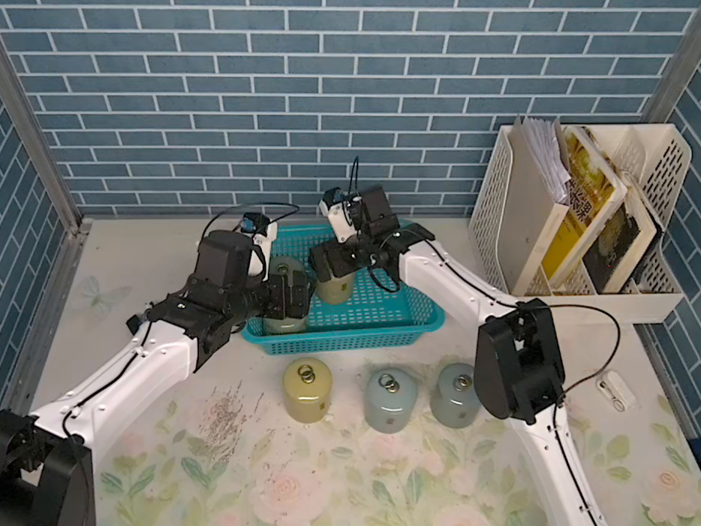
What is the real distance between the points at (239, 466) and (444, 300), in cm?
43.7
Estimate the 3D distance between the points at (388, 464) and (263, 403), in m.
0.231
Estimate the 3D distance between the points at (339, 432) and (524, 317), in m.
0.395
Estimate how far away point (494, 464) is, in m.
0.894
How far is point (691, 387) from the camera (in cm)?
98.3
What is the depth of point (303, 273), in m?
0.771
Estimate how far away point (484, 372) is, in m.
0.651
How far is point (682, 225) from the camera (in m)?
1.005
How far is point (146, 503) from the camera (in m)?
0.849
